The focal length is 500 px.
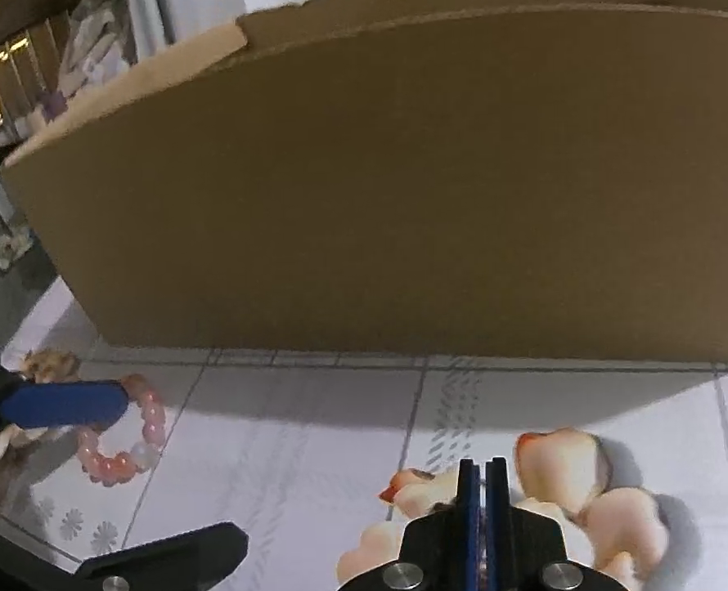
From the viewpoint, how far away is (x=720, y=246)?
9.8 cm

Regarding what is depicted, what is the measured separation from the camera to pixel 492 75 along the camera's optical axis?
0.092 metres

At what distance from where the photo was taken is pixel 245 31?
0.985 ft

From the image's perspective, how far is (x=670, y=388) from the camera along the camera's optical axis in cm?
12.3

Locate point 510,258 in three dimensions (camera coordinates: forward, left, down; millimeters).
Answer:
(123, -36, -10)

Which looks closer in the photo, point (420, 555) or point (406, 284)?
point (420, 555)

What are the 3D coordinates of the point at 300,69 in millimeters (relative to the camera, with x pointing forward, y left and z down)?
(103, 16, -49)

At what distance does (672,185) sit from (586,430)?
7.0 centimetres

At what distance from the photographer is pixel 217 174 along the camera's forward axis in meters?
0.132

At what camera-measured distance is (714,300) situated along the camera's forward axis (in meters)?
0.109

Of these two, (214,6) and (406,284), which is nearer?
(406,284)

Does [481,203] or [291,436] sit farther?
[291,436]

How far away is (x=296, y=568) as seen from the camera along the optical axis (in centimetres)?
12.0

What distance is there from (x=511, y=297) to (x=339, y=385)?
6.4cm

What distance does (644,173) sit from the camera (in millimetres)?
94

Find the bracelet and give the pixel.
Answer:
(126, 446)

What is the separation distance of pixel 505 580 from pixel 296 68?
10.7 centimetres
